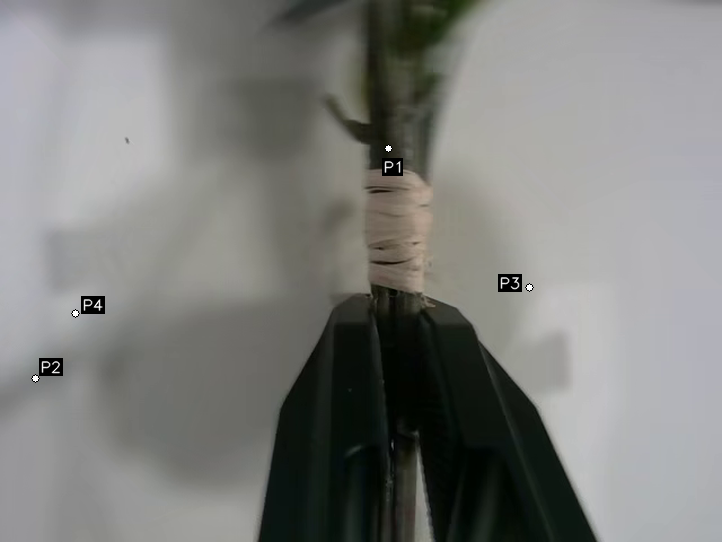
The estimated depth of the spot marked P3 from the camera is 12 cm.
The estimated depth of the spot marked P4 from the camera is 12 cm.
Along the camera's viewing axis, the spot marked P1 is 9 cm out.
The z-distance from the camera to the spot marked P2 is 12 cm.
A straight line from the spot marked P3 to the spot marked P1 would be 6 cm long.
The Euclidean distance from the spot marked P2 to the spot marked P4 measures 2 cm.
